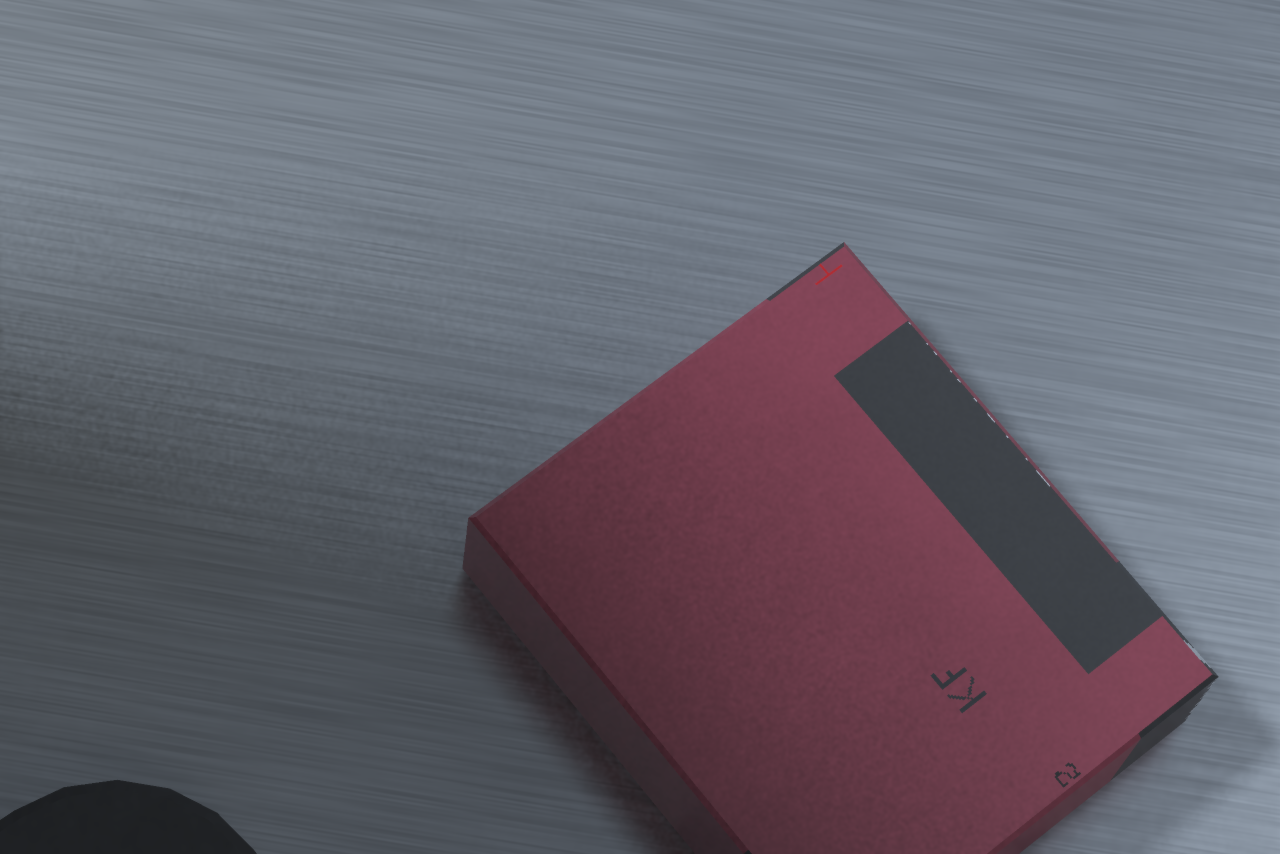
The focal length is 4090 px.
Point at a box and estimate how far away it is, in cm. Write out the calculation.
Position in the image: (832, 596)
Endpoints: (633, 777), (1027, 455)
Size in the image = √((1027 - 633)² + (777 - 455)²) = 509 px
Real size ≈ 7.7 cm
Distance = focal length · real size / size in the image = 4090 · 7.7 / 509 = 61.9 cm
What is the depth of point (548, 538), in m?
0.610
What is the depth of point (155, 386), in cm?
64.1
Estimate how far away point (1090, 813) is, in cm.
63.0
